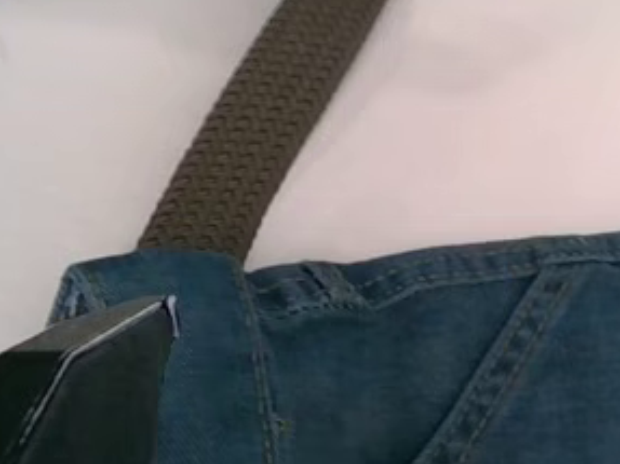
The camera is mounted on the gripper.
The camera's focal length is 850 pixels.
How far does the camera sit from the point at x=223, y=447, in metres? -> approx. 0.214 metres
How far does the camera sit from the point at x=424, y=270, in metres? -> approx. 0.251 metres
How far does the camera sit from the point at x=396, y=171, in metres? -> approx. 0.282 metres
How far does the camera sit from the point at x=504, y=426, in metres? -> approx. 0.223 metres
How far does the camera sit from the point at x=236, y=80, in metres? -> approx. 0.267 metres
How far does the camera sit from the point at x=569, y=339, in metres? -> approx. 0.239 metres
